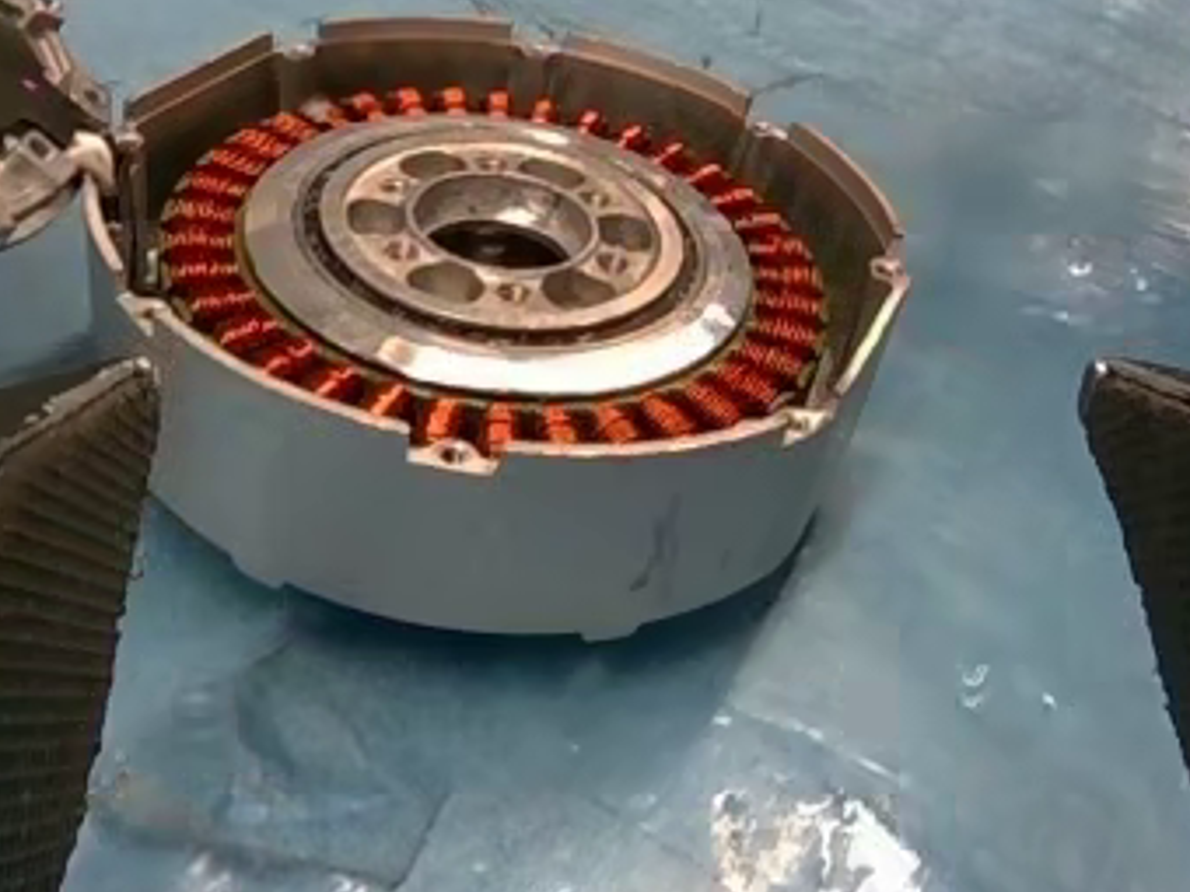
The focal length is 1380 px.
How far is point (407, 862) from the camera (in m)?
0.136
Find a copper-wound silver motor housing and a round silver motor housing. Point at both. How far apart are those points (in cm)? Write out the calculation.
Copper-wound silver motor housing: at (442, 257), depth ≈ 15.7 cm
Round silver motor housing: at (533, 536), depth ≈ 13.7 cm
Offset across the image ≈ 3.0 cm
Depth offset = 15.7 − 13.7 = 2.0 cm
Straight-line distance = √(offset across the image² + depth offset²) = √(3.0² + 2.0²) = 3.6 cm
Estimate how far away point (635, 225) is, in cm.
17.0
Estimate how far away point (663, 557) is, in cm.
14.4
